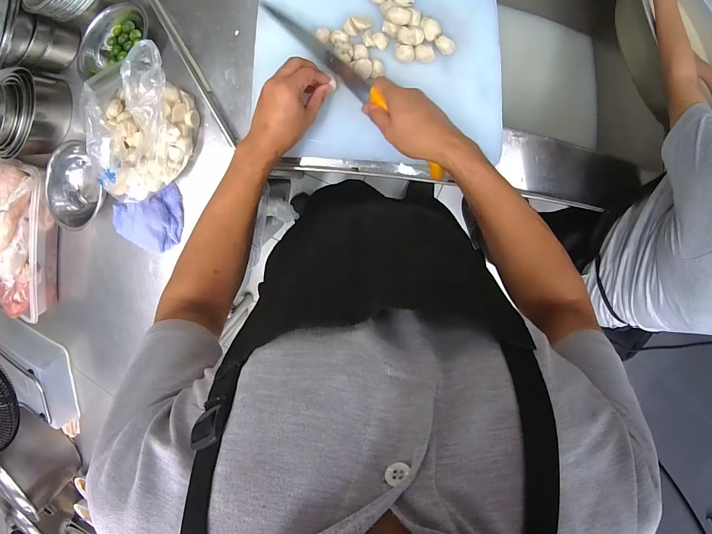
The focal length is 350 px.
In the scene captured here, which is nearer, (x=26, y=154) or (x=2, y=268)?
(x=2, y=268)

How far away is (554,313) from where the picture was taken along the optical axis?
32.8 centimetres

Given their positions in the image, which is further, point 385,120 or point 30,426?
point 30,426

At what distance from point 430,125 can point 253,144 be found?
8.52 inches

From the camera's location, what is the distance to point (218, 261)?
1.246 ft

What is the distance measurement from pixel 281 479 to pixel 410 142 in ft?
1.106

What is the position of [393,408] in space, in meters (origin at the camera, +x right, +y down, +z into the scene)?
(0.021, 0.072, 0.167)

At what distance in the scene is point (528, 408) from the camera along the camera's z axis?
174 mm

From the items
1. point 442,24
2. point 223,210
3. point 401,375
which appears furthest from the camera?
point 442,24

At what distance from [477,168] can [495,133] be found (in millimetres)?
194

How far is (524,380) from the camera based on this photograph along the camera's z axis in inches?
7.44

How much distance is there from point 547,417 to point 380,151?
423 mm

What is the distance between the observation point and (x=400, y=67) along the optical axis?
0.454 m

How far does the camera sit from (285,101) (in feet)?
1.249

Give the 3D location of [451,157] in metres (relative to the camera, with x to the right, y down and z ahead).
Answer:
(0.105, -0.114, 0.347)

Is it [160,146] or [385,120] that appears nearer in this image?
[385,120]

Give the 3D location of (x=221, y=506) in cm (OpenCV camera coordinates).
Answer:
(-5.5, 10.9, 11.9)

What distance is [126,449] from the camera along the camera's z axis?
0.160 meters

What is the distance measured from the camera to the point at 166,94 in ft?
1.405

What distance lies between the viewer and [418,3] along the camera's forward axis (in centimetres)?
41.3

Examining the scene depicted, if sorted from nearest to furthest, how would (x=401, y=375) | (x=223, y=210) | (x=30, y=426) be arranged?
(x=401, y=375)
(x=223, y=210)
(x=30, y=426)

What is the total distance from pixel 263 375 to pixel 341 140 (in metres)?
0.395

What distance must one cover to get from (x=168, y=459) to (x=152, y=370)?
11.2 centimetres
